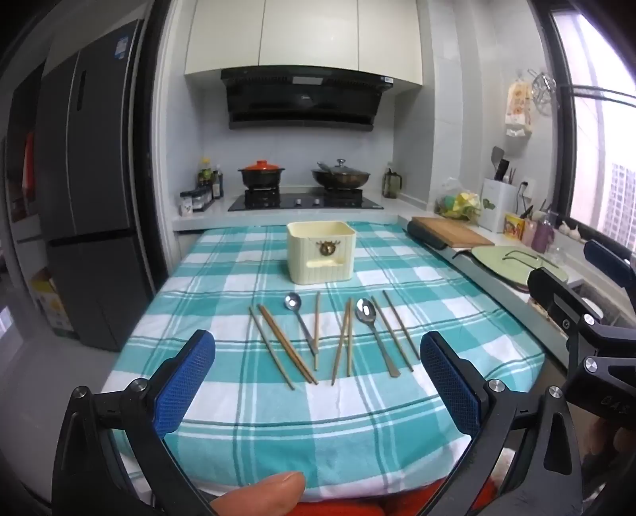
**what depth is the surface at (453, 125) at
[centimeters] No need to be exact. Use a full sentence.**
The surface at (453, 125) appears at a camera distance of 98 centimeters.

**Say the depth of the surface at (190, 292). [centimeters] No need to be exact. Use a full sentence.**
The camera sees the surface at (190, 292) at a depth of 53 centimeters.

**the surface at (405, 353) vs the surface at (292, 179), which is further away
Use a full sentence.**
Of the surface at (405, 353) and the surface at (292, 179), the one with the larger depth is the surface at (292, 179).

